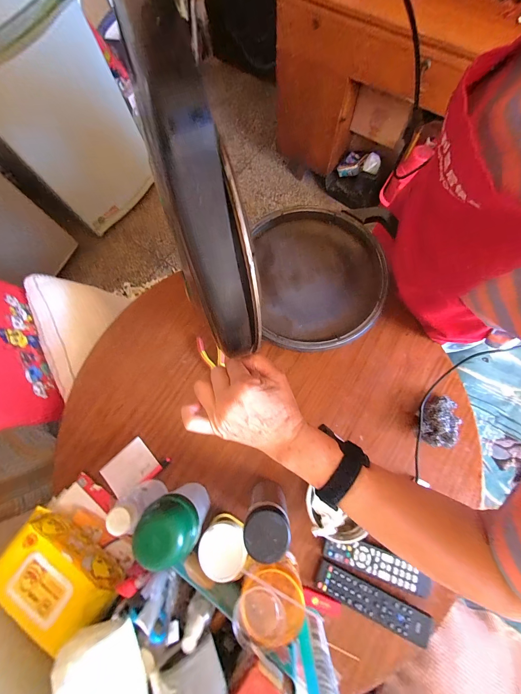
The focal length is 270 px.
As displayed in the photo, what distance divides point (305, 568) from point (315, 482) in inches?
12.29

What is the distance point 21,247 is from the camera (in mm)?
1228

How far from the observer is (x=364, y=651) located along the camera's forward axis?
465 mm

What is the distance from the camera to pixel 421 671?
20.40 inches

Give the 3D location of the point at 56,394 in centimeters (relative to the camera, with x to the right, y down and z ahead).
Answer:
(-49.2, 11.4, 65.2)

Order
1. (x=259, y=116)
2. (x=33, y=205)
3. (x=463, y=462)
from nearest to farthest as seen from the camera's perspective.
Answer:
(x=463, y=462), (x=33, y=205), (x=259, y=116)

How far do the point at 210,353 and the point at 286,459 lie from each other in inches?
14.15

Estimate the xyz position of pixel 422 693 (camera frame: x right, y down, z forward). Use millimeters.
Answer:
(299, 637, 502)

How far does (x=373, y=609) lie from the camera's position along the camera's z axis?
45.1 cm

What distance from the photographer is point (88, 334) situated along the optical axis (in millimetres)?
722

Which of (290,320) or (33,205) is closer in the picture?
(290,320)

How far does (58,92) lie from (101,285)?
80.6 centimetres

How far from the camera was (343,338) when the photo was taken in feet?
1.754

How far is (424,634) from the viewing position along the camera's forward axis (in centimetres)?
43.7

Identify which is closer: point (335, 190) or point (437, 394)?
point (437, 394)

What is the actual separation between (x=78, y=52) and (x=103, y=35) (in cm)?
69.4

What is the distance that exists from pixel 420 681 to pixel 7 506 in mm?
1061

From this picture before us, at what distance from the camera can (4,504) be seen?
774 mm

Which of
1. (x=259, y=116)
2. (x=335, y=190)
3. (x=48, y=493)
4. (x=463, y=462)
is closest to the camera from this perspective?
(x=463, y=462)

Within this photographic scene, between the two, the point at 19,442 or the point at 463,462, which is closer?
the point at 463,462

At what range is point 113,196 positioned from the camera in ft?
4.737

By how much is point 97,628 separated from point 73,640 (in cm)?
2.9

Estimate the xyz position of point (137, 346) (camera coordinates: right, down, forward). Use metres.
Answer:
(-0.283, -0.001, 0.618)
